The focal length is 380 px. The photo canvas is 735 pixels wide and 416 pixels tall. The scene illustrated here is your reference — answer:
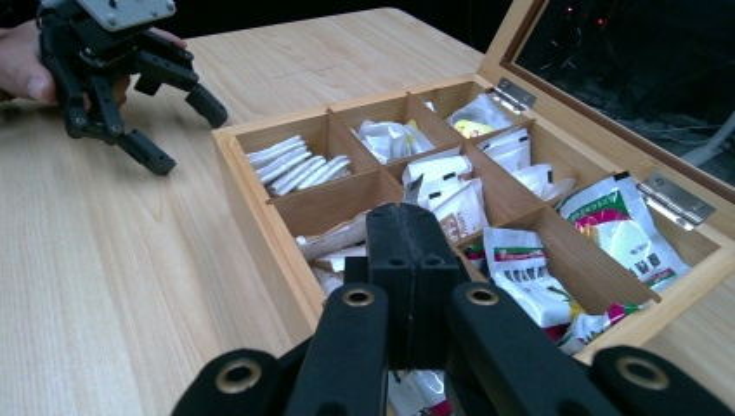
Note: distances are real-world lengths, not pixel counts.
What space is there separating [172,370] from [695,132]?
85.94 inches

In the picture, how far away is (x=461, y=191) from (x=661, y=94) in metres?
1.994

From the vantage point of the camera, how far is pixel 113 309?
23.1 cm

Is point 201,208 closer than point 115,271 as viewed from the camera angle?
No

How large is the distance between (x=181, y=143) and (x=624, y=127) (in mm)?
362

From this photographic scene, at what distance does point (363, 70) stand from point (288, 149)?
0.914 ft

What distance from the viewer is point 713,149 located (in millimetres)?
1528

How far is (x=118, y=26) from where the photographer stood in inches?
10.04

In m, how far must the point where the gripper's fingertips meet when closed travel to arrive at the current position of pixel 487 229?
0.086

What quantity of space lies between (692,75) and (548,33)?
0.677 m

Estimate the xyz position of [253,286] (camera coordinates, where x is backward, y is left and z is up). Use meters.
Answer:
(-0.249, 0.075, -0.052)

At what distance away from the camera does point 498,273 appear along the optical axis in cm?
18.3

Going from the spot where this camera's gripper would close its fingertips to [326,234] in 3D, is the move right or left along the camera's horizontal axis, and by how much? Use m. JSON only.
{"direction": "left", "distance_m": 0.031}

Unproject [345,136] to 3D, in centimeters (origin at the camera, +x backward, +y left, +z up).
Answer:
(-25.5, 1.4, 4.8)

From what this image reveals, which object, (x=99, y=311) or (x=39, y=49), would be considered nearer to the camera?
(x=99, y=311)

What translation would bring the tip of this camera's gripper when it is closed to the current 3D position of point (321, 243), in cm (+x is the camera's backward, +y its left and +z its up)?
(-10.4, 3.5, -1.4)

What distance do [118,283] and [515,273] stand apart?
0.244 meters

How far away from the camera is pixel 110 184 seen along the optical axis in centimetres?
30.5

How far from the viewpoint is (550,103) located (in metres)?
0.286

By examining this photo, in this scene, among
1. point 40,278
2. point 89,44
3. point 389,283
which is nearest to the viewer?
point 389,283

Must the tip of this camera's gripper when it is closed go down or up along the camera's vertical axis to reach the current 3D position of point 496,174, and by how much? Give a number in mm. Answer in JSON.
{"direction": "up", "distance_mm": 28}

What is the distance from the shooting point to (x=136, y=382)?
20.3 cm

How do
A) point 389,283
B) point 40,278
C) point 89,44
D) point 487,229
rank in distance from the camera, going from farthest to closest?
point 89,44
point 40,278
point 487,229
point 389,283

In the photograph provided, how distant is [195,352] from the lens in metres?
0.216

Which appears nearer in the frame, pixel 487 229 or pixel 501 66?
pixel 487 229

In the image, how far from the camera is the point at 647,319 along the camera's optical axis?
169 millimetres

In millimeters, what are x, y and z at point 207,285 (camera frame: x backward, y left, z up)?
(-248, 105, -51)
